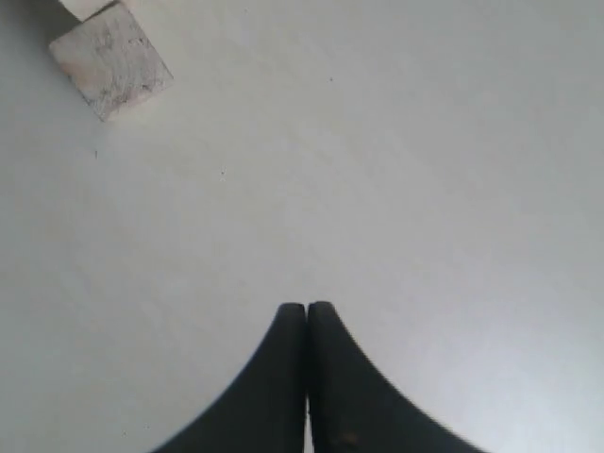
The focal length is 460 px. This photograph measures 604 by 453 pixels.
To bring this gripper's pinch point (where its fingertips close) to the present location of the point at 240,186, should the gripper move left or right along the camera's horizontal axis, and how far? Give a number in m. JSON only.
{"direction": "left", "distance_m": 0.037}

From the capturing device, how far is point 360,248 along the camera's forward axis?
298 mm

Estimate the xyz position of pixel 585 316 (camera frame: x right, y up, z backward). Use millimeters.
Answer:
(213, -81, -351)

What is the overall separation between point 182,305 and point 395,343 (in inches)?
5.70

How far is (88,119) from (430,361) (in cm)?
26.7

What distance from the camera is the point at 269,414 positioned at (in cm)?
6.9

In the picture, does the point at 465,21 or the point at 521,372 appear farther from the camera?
the point at 521,372

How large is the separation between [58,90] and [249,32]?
0.341ft

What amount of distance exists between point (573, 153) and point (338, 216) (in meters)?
0.173

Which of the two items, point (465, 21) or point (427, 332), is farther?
point (427, 332)

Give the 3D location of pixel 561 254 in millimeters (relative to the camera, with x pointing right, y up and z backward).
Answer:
(186, -33, -336)

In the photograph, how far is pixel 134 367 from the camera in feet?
0.911

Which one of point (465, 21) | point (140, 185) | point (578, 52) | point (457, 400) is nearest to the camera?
point (140, 185)

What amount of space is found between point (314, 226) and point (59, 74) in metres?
0.161

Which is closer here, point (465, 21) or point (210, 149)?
point (210, 149)

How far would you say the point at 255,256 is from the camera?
282 mm

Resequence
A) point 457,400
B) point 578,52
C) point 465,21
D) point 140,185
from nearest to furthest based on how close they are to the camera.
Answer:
point 140,185 < point 465,21 < point 578,52 < point 457,400

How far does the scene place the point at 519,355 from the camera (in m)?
0.343

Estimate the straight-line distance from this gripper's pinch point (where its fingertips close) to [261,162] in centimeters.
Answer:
16.6

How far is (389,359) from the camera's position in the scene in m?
0.318

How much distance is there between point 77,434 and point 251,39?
9.87 inches

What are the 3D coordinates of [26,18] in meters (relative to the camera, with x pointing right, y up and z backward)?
(-0.135, 0.093, -0.231)

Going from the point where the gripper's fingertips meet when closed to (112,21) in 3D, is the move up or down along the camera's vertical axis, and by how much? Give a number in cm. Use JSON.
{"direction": "up", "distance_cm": 11.5}

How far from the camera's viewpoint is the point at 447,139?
29.9 centimetres

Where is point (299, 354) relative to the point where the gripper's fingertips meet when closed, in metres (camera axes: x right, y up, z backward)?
(-0.002, 0.005, 0.029)

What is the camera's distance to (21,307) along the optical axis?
257 mm

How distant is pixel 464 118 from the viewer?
299mm
